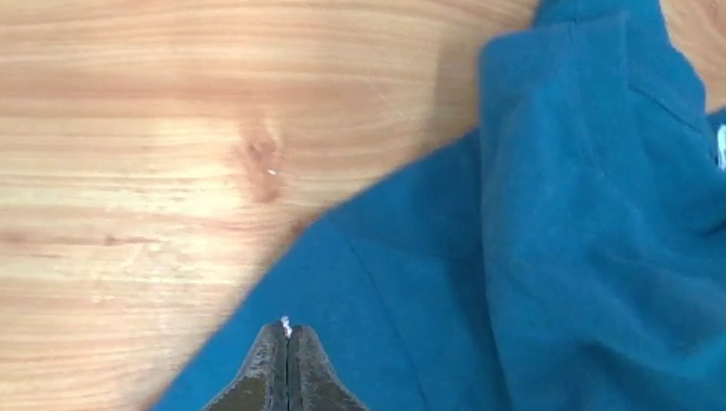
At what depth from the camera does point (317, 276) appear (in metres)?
0.25

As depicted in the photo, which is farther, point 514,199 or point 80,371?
point 80,371

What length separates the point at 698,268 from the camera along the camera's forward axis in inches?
9.26

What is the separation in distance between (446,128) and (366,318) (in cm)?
8.5

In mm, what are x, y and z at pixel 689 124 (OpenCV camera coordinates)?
(113, -28, 243)

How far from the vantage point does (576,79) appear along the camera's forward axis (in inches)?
8.98

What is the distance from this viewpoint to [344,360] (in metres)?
0.24

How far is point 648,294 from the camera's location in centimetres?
20.1

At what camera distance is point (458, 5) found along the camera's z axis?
274mm

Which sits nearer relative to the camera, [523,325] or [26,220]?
[523,325]

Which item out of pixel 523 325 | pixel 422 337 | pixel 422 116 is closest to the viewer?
pixel 523 325

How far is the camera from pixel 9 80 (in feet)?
0.81

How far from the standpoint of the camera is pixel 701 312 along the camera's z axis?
7.25 inches

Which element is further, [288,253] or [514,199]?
[288,253]

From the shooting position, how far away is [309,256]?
0.25 m

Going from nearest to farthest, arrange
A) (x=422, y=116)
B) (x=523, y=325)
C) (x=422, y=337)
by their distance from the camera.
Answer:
(x=523, y=325)
(x=422, y=337)
(x=422, y=116)

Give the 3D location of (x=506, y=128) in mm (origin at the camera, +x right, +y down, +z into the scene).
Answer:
(47, -25, 227)

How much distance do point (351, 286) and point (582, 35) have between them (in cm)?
11.8

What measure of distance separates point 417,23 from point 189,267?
134mm

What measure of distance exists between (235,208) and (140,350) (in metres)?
0.07

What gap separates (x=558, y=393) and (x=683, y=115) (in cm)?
10.8

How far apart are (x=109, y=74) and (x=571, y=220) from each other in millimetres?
180

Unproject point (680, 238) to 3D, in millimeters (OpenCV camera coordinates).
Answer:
(113, 13, 246)
